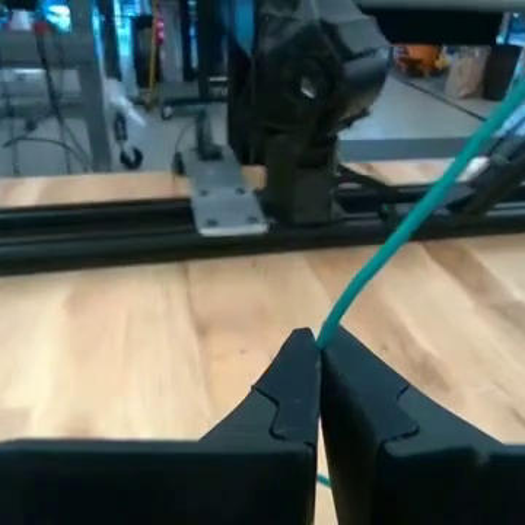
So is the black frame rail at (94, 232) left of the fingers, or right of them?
left

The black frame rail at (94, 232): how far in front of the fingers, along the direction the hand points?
about 25.9cm

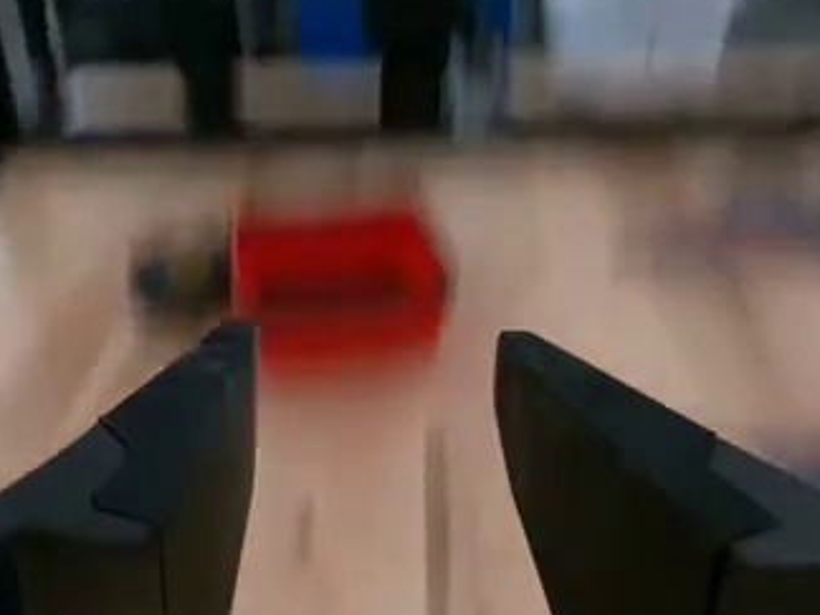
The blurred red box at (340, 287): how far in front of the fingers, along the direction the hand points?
about 35.5cm

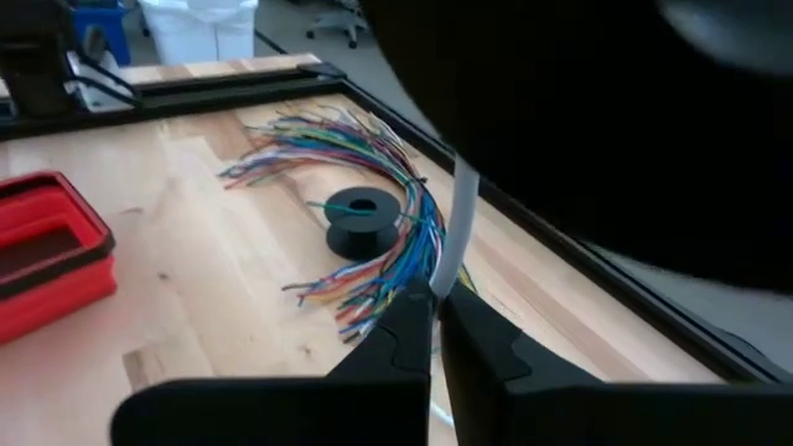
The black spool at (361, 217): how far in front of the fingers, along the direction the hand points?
about 22.8cm

